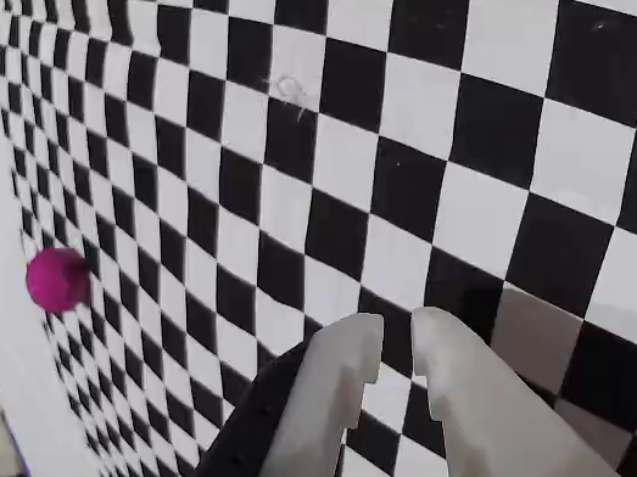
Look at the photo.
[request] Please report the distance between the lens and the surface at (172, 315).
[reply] About 10.0 in from the camera.
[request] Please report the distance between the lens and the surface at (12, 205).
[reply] About 15.5 in from the camera.
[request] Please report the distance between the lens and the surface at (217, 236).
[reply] About 8.4 in from the camera.
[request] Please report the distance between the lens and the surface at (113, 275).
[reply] About 11.4 in from the camera.
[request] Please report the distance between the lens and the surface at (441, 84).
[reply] About 5.4 in from the camera.
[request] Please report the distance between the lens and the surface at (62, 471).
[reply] About 20.6 in from the camera.
